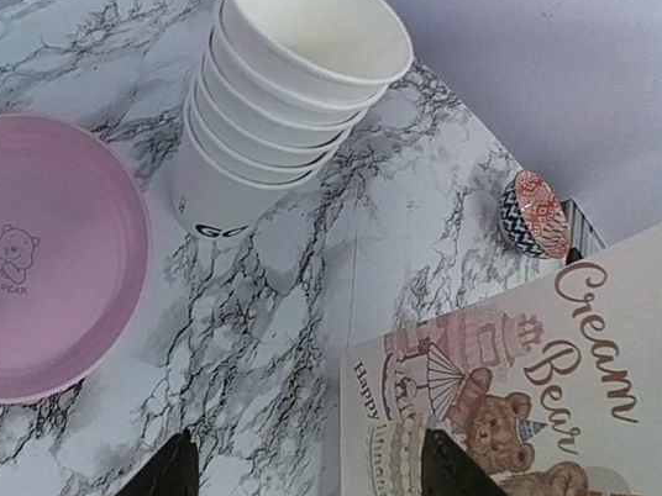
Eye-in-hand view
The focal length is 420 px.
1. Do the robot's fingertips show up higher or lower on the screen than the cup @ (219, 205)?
The robot's fingertips are lower in the image.
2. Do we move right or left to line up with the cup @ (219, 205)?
Confirmed: left.
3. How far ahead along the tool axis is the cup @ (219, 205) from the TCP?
About 16.8 centimetres.
